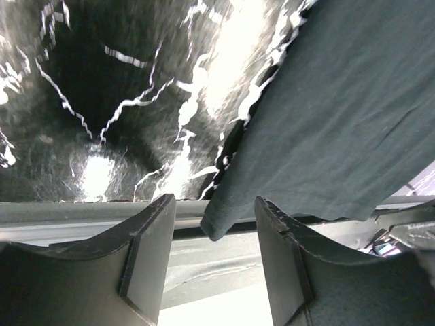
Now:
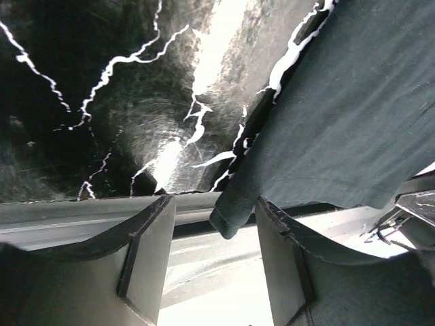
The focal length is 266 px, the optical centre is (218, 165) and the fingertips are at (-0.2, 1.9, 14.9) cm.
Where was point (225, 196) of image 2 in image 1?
[211, 204]
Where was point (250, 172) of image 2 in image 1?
[229, 183]
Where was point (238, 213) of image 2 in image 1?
[222, 218]
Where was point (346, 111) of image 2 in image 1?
[309, 134]
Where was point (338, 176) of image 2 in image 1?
[315, 190]
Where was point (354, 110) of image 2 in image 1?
[316, 133]
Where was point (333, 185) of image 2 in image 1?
[311, 197]
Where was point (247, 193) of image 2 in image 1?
[228, 201]
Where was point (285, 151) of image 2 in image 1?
[258, 167]
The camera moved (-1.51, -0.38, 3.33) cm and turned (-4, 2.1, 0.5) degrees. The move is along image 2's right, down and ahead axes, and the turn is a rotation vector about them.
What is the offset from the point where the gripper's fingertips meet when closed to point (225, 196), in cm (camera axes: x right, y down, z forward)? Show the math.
Same point in image 1: (211, 204)
Lens distortion: small
With the camera's turn undone = (211, 204) rotated by (4, -2.1, -0.5) degrees = (202, 185)
Shift in x = 202 − 225 = -23 px
Pixels from centre = 202 − 218 = -16 px
Depth = (focal length × move right − pixels from centre × move ahead) ÷ shift = (266 × (-1.51) − (-16) × 3.33) ÷ (-23) = (-401.66 − (-53.28)) ÷ (-23) = -348.38 ÷ (-23) = 15.1 cm
Right of the camera = (x − centre x) × depth ÷ focal length = (225 − 218) × 15.1 ÷ 266 = 0.4 cm
Down from the camera = (y − centre y) × depth ÷ focal length = (196 − 165) × 15.1 ÷ 266 = 1.8 cm
From the fingertips = (right, down, depth) − fingertips = (0.4, 1.8, 15.1) − (-0.2, 1.9, 14.9) = (0.6, -0.1, 0.2) cm
Between the fingers? yes
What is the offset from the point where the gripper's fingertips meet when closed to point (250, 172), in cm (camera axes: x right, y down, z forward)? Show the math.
Same point in image 1: (229, 183)
Lens distortion: small
With the camera's turn undone = (229, 183) rotated by (4, -2.1, -0.5) degrees = (219, 164)
Shift in x = 219 − 250 = -31 px
Pixels from centre = 219 − 218 = 1 px
Depth = (focal length × move right − pixels from centre × move ahead) ÷ shift = (266 × (-1.51) − 1 × 3.33) ÷ (-31) = (-401.66 − 3.33) ÷ (-31) = -404.99 ÷ (-31) = 13.1 cm
Right of the camera = (x − centre x) × depth ÷ focal length = (250 − 218) × 13.1 ÷ 266 = 1.6 cm
Down from the camera = (y − centre y) × depth ÷ focal length = (172 − 165) × 13.1 ÷ 266 = 0.3 cm
From the fingertips = (right, down, depth) − fingertips = (1.6, 0.3, 13.1) − (-0.2, 1.9, 14.9) = (1.8, -1.6, -1.8) cm
Between the fingers? no
